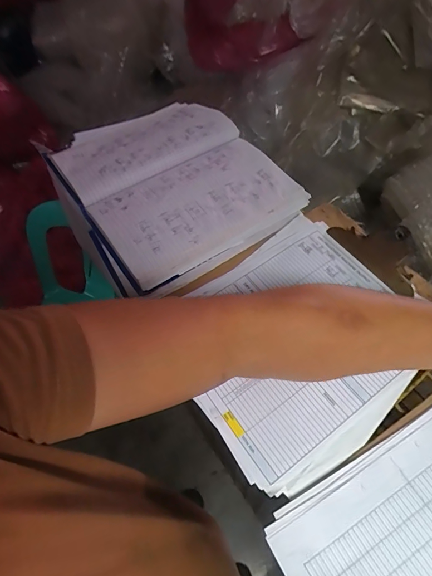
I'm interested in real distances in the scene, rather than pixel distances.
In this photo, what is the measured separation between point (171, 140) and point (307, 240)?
268 millimetres

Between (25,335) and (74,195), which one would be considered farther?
(74,195)

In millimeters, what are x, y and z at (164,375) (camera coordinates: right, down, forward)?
(-36, 61, 259)

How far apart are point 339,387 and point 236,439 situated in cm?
12.3

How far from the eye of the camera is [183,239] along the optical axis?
48.4cm

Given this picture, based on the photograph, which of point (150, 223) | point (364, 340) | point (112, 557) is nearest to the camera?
point (112, 557)

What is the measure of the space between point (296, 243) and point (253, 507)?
118.3cm

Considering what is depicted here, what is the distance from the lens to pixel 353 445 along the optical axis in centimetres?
36.8

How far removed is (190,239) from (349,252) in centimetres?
21.2

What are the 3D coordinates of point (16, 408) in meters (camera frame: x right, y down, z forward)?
(-0.113, 0.068, 0.209)

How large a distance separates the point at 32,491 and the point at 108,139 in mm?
561

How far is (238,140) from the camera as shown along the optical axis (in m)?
0.607

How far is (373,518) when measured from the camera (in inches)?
13.00

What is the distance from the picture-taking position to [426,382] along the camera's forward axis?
15.97 inches

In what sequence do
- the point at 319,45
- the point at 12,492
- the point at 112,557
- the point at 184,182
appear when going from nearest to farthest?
1. the point at 12,492
2. the point at 112,557
3. the point at 184,182
4. the point at 319,45

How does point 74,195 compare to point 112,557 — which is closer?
point 112,557

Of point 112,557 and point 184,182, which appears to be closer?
point 112,557

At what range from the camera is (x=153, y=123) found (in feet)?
2.148

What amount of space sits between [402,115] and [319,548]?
4.678 ft

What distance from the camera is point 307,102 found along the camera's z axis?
1.418 meters

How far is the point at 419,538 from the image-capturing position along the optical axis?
321 mm

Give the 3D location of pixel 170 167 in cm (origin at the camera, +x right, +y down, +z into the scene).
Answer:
(-7.1, -18.5, 56.8)

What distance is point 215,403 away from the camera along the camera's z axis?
15.08 inches
